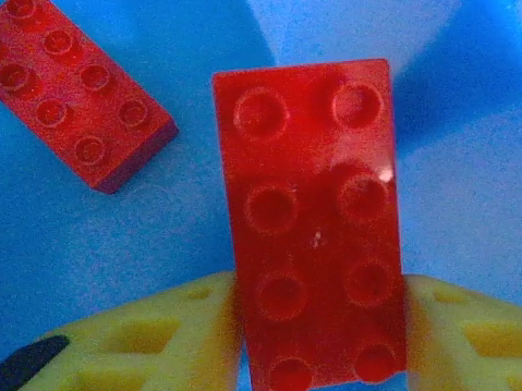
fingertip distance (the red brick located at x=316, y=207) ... 2.6 centimetres
